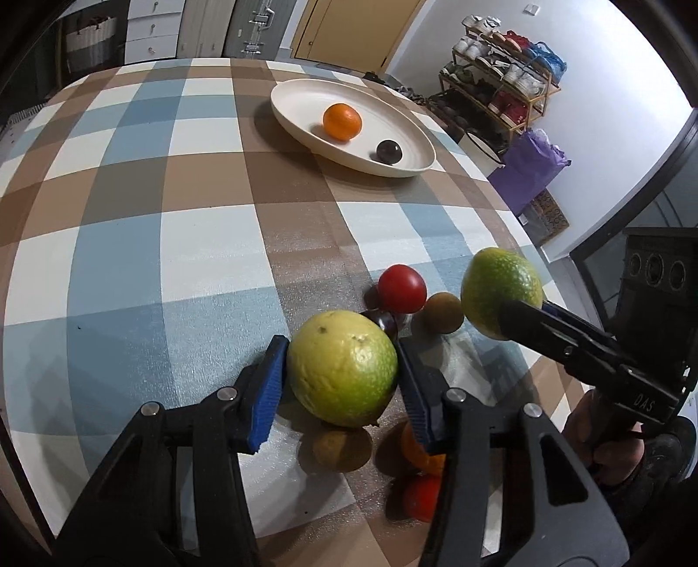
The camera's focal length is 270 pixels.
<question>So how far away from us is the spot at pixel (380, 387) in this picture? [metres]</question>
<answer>0.096 metres.</answer>
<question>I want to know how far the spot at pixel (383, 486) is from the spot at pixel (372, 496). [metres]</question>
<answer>0.008 metres.</answer>
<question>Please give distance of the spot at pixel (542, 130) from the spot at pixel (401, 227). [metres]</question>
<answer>1.434 metres.</answer>
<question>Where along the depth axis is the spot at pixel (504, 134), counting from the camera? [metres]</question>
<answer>1.228 metres.</answer>
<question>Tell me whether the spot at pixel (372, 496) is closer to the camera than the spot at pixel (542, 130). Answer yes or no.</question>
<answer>Yes.</answer>
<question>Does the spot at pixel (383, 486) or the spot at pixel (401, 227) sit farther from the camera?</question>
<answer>The spot at pixel (401, 227).</answer>
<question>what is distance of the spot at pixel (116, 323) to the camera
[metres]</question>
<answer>0.102 metres.</answer>
